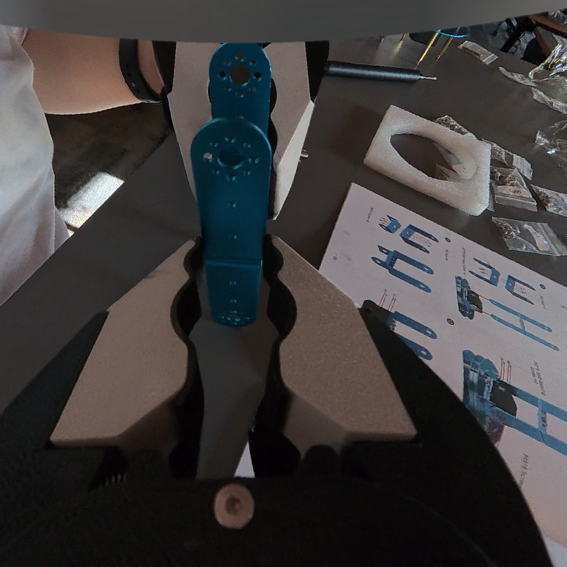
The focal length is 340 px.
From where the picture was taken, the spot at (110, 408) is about 65 millimeters away.
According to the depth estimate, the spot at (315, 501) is 53 millimeters from the camera.
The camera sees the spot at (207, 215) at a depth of 125 millimeters.
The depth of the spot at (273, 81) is 172 millimeters.
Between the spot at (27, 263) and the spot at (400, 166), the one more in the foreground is the spot at (27, 263).
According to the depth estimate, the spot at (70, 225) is 1447 millimeters from the camera.
